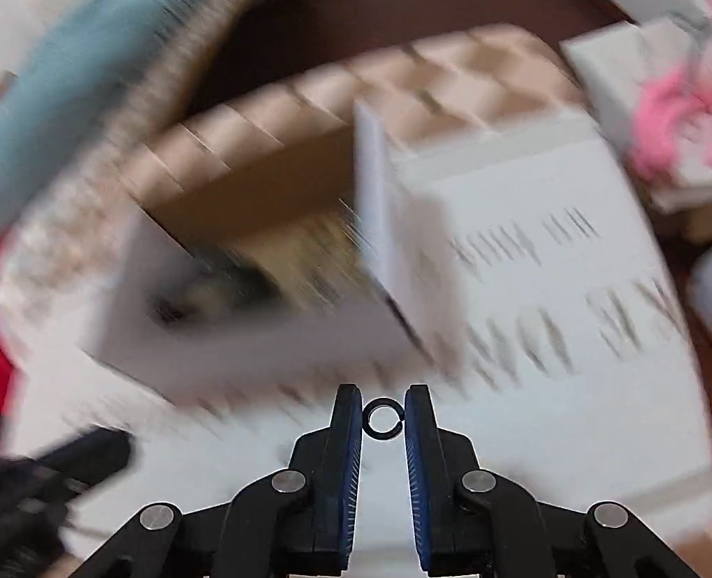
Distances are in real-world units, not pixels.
The straight-line distance between the point at (452, 206) and the point at (381, 333) is four inches.
Relative to the camera, the point at (492, 204) sits at a depth of ten inches.
Judging by eye, the point at (158, 239) is twelve inches from the camera.
Straight-line distance, the point at (131, 444) to the point at (175, 108): thirty-two inches.
The segment joining the point at (105, 114) and the point at (492, 204) has a length of twenty-seven inches.
